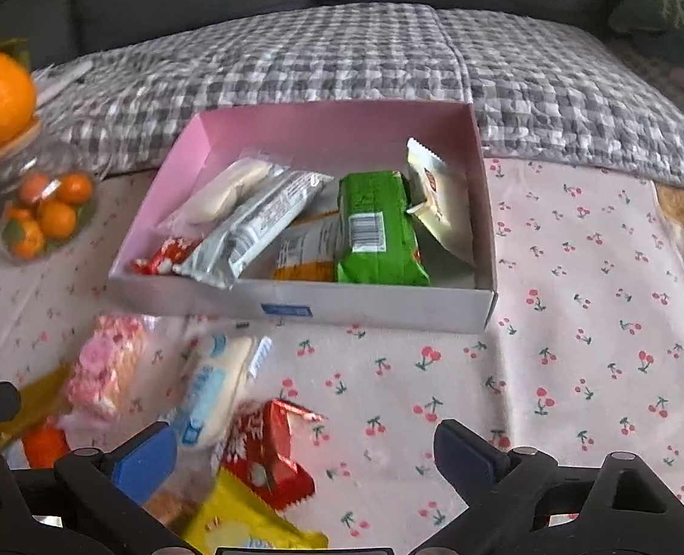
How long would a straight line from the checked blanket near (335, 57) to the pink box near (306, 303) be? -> 332 mm
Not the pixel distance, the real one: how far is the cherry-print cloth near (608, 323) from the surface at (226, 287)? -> 252 mm
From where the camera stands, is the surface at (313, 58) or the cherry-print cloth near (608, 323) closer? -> The cherry-print cloth near (608, 323)
